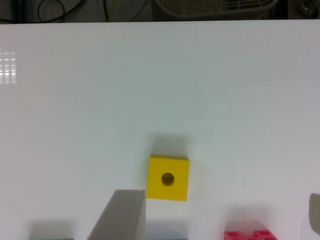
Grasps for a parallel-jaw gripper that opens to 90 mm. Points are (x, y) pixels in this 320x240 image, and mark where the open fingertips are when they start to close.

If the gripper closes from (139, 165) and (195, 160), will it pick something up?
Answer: Yes

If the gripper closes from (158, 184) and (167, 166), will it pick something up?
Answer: No

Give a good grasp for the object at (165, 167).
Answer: [[139, 173], [196, 178]]

